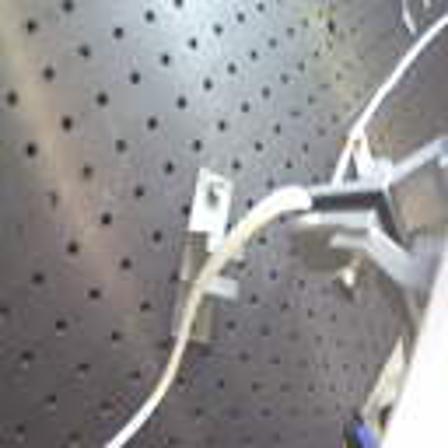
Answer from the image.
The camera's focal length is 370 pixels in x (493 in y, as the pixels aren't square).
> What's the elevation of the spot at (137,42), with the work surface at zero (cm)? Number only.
0.0
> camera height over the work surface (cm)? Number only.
21.2
